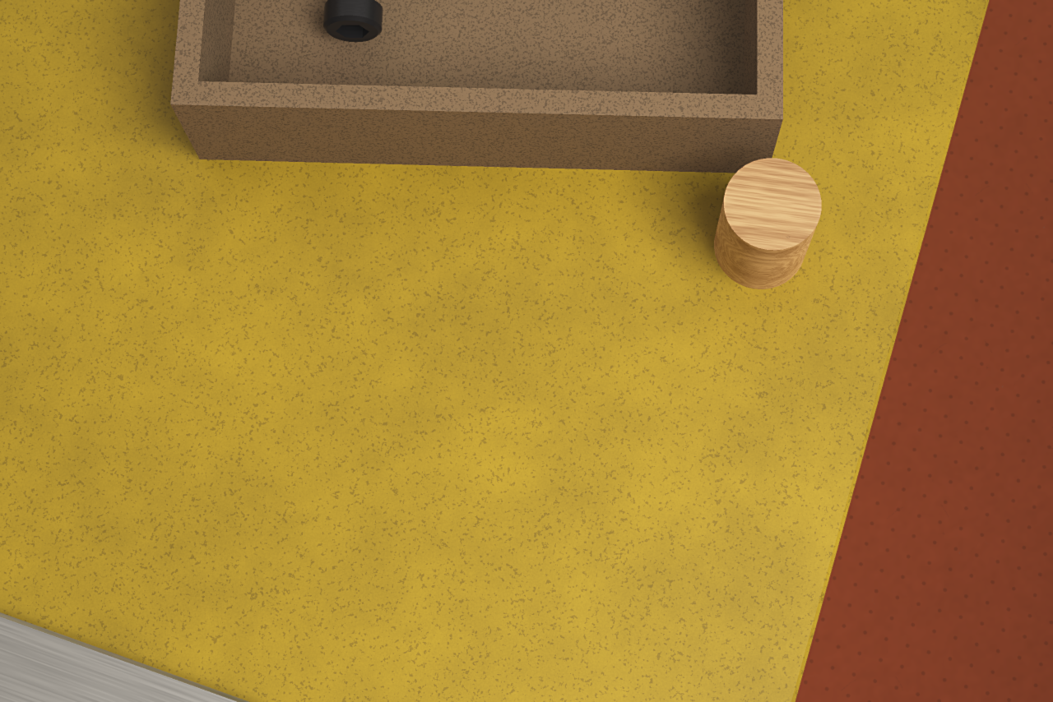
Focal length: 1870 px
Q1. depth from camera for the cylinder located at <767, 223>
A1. 90.8 centimetres or so.

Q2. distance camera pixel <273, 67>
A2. Approximately 100.2 centimetres.

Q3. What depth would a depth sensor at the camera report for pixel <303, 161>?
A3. Somewhere near 99.0 centimetres.

